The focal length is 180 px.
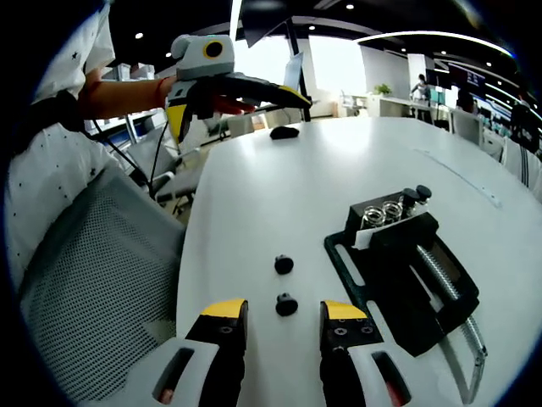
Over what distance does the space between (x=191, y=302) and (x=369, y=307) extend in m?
0.172

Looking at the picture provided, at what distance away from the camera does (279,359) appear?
0.108 metres

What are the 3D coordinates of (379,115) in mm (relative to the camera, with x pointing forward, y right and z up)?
(2783, 2009, 2014)

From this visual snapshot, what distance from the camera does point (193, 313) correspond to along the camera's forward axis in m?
0.146

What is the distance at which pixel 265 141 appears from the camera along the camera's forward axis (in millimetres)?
546

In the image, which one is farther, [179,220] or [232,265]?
[179,220]

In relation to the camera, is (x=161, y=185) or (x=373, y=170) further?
(x=161, y=185)

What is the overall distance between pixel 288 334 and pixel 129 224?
0.741 feet

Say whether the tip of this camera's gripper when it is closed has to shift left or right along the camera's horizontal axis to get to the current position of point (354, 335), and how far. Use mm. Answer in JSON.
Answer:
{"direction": "right", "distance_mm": 32}

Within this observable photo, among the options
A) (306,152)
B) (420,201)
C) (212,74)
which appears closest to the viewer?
(420,201)

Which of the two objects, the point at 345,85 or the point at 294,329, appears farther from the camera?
the point at 345,85

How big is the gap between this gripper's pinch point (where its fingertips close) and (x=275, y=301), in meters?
0.030

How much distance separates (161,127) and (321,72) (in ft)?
12.697

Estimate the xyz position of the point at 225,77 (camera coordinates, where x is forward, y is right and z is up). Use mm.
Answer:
(176, -70, 181)

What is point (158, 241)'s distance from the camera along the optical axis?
0.208m

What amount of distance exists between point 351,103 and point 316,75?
3.858ft

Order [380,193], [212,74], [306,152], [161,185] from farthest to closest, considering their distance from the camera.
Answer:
[161,185], [306,152], [380,193], [212,74]

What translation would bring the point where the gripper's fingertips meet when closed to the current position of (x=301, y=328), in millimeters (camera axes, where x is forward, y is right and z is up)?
(1, 14, -30)

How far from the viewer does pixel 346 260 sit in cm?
16.9

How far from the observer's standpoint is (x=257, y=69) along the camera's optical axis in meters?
3.019

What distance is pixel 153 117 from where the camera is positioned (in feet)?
6.764

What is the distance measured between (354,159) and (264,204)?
225 mm

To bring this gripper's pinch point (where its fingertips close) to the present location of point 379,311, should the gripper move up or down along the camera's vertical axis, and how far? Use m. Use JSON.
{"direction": "down", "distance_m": 0.020}

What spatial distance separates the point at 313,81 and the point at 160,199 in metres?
4.365

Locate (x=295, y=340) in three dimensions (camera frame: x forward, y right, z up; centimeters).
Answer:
(11.9, 1.3, -9.9)

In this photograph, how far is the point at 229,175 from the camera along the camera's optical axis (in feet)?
1.235

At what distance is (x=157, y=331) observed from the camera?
0.414ft
